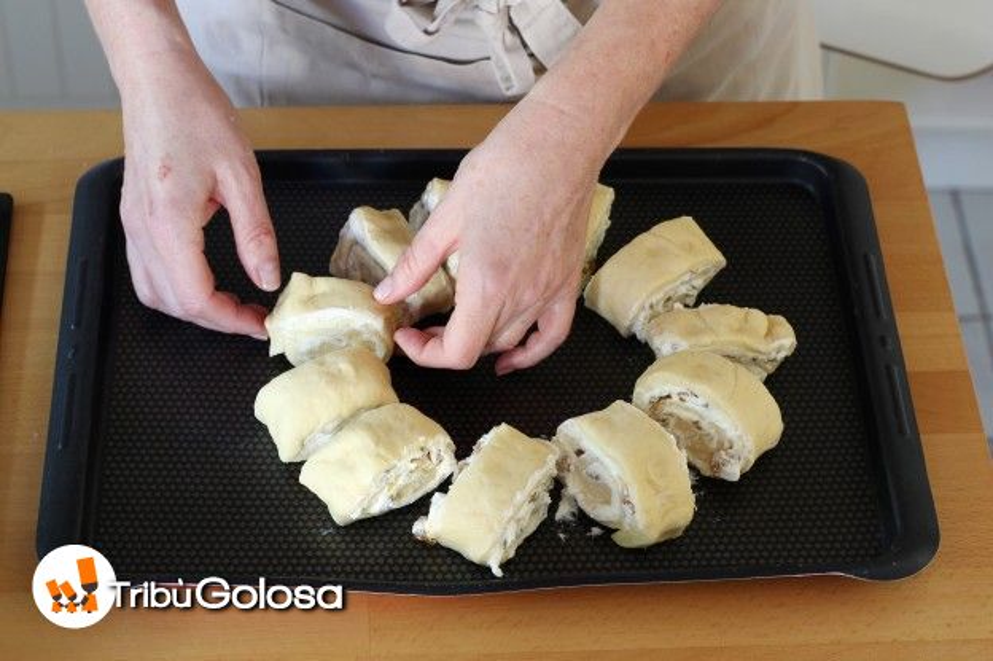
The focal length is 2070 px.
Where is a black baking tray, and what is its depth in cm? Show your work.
Location: (253, 513)
Opposite edges: (50, 424), (903, 373)
Size in the image = sqrt((903 - 50)^2 + (424 - 373)^2) = 855 px
Actual size: about 41.0 cm
Depth = focal length * actual size / size in the image = 2070 * 41.0 / 855 = 99.3 cm
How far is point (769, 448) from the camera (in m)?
0.982
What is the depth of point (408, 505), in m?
0.965
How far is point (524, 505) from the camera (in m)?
0.946
